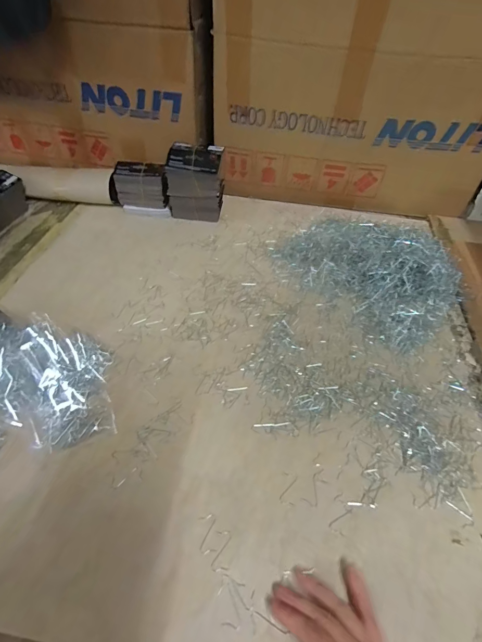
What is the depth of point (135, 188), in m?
0.691
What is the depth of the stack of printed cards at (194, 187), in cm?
68.2
